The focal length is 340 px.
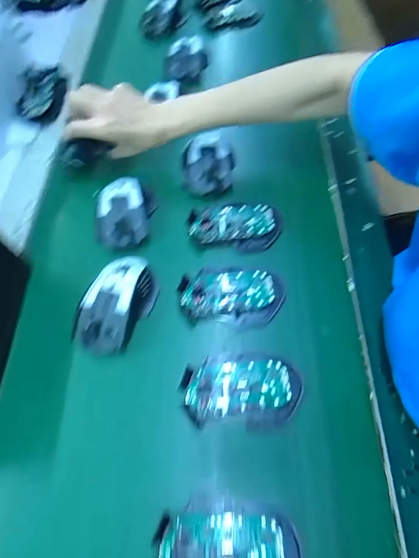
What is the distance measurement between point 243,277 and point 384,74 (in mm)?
231

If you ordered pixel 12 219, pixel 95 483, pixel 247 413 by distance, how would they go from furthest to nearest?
1. pixel 12 219
2. pixel 95 483
3. pixel 247 413

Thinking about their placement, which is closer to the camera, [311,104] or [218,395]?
[218,395]

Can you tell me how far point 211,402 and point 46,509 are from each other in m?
0.232

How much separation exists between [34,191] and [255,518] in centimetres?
46.9

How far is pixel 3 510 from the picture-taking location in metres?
0.364

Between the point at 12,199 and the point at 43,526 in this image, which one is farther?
the point at 12,199

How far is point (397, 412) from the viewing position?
12.73 inches

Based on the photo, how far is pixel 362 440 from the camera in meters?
0.330

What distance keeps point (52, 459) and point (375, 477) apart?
0.357 metres

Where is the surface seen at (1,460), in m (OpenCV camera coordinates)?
(-0.238, 0.208, 0.391)

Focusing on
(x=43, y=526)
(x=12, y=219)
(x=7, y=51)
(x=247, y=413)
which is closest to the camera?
(x=247, y=413)

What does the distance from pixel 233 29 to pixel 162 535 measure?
0.786m

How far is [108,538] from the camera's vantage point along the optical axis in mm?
369

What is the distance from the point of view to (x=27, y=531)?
0.358m

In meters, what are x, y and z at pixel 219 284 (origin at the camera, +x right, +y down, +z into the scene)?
(0.011, 0.007, 0.392)

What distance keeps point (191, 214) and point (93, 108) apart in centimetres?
17.2

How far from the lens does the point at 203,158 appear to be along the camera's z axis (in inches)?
18.15

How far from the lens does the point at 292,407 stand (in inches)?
12.89

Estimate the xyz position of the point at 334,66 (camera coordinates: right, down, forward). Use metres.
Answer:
(0.132, -0.224, 0.366)

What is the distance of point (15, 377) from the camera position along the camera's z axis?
43.9 centimetres

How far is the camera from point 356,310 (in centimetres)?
37.9

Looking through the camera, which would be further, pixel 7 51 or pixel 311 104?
pixel 7 51
